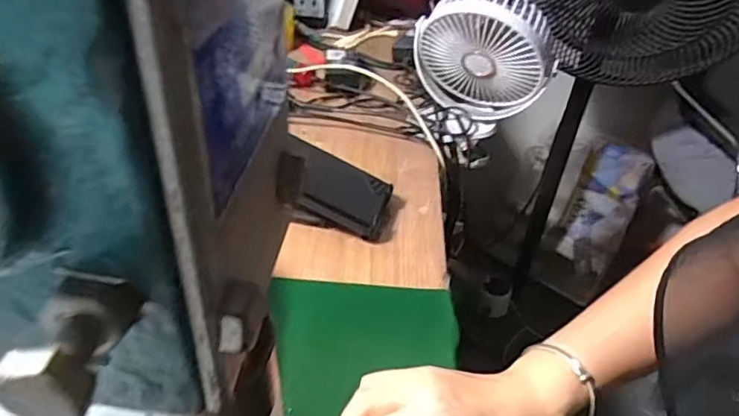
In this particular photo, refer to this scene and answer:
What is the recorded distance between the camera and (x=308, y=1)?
0.91 m

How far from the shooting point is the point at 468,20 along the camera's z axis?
0.58 meters

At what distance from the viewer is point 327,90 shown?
0.73 metres

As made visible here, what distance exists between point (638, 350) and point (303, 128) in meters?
0.44

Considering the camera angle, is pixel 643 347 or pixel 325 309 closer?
pixel 643 347

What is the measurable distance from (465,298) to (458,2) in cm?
91.0

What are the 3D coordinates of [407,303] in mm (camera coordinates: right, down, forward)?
(31, 77, 448)

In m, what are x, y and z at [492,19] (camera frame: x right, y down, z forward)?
(0.126, -0.193, 0.564)

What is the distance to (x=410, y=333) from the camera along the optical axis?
0.43 m

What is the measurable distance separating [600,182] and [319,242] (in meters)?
1.05

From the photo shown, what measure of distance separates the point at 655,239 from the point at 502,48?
4.368ft

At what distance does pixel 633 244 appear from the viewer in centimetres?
170.5

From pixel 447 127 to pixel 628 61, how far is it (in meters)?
0.51

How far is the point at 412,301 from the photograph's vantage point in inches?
17.69

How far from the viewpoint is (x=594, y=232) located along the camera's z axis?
55.27 inches

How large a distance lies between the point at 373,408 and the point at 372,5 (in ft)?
2.62

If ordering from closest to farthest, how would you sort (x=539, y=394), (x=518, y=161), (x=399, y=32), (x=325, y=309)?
(x=539, y=394) < (x=325, y=309) < (x=399, y=32) < (x=518, y=161)

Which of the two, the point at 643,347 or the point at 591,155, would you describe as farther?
the point at 591,155

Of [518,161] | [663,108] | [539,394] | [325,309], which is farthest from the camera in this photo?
[518,161]

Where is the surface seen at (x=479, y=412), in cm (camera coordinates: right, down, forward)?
(6.3, 11.7, 31.4)

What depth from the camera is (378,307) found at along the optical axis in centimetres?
44.3

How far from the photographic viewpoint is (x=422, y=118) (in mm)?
642

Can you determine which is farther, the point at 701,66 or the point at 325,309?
the point at 701,66
